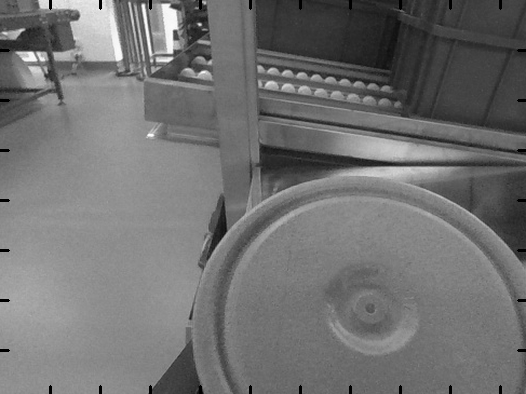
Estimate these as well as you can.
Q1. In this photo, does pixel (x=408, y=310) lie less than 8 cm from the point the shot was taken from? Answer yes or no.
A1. yes

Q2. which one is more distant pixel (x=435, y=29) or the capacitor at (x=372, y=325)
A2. pixel (x=435, y=29)

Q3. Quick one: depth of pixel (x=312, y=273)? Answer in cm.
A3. approximately 6.4 cm

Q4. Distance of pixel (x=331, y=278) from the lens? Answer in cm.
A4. approximately 6.3 cm

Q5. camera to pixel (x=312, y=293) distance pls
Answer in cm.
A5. approximately 6.3 cm

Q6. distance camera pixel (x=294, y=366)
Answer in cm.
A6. approximately 6.2 cm

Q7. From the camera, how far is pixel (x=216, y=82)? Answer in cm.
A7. approximately 67.7 cm

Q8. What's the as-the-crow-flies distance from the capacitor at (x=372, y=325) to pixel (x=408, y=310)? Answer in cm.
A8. approximately 0.6 cm

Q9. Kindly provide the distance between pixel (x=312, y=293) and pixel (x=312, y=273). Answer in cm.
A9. approximately 0.3 cm

